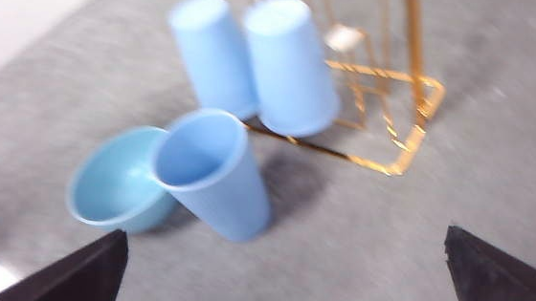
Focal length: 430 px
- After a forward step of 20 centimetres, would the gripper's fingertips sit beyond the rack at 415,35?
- No
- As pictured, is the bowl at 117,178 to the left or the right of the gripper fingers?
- Left
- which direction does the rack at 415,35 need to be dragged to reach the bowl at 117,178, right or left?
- Left
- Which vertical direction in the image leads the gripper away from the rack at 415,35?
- Down
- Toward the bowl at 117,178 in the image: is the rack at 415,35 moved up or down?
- Down
